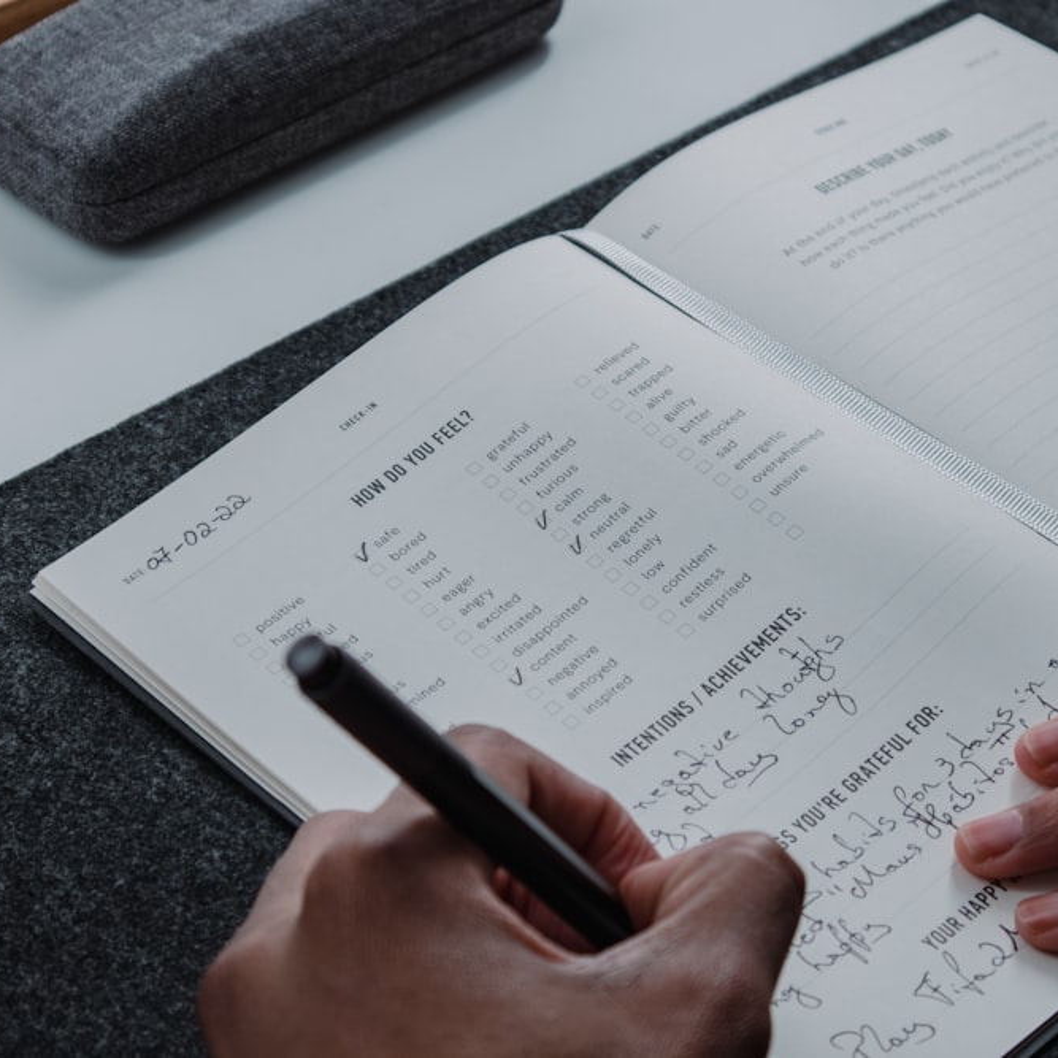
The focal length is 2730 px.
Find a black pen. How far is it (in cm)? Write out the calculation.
Pixel: (459, 790)
Opposite edges: (294, 644), (627, 936)
Apparent size = √((627 - 294)² + (936 - 644)²) = 443 px
True size ≈ 8.5 cm
Depth = focal length × true size / apparent size = 2730 × 8.5 / 443 = 52.4 cm
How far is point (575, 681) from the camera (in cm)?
64.6
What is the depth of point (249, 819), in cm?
63.2
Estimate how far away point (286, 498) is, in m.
0.69
